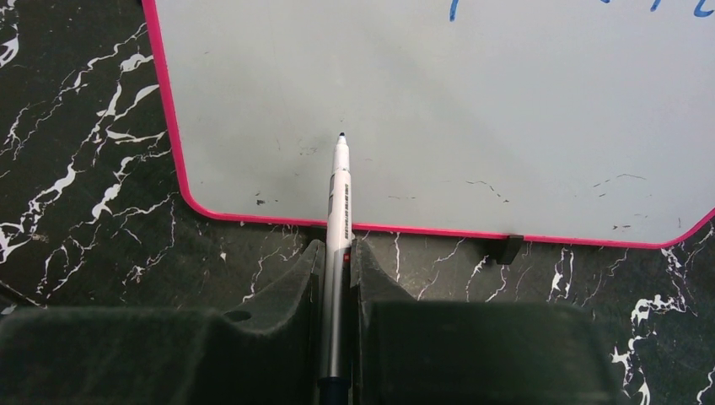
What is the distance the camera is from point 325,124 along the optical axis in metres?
0.22

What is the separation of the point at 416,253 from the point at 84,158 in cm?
27.3

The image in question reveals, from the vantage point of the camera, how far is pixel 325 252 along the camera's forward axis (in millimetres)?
139

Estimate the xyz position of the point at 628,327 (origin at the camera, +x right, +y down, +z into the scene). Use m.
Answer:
(0.248, 0.111, 0.332)

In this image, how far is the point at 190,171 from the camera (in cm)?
23.8

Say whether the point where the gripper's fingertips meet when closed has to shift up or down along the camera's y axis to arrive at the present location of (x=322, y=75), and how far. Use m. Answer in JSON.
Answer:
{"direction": "up", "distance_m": 0.090}

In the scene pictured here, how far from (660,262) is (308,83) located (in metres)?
0.38

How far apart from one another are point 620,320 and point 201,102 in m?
0.39

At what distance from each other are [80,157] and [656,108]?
15.91 inches

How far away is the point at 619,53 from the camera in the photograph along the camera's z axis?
0.20m

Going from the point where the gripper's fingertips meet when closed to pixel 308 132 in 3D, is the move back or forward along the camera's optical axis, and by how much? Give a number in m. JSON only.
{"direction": "forward", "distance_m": 0.076}

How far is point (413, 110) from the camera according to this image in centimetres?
22.0

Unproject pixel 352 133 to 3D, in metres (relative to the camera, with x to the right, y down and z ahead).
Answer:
(-0.003, -0.045, 0.227)

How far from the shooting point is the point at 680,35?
19.7 cm

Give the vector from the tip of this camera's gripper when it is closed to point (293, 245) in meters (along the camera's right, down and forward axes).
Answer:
(-0.044, 0.014, 0.144)

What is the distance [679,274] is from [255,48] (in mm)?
429

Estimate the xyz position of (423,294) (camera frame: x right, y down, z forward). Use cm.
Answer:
(5.4, 7.3, 30.4)

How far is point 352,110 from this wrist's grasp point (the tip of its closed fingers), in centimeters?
10.1

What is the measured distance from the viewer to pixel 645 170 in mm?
261

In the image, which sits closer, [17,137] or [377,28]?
[377,28]

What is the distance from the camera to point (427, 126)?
0.744 ft

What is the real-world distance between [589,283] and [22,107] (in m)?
0.50

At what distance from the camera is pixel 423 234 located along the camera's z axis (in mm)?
315

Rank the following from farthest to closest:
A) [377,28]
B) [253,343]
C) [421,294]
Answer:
[421,294], [377,28], [253,343]

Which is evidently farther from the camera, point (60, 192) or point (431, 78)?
point (60, 192)

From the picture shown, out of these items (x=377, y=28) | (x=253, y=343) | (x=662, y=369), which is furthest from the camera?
(x=662, y=369)
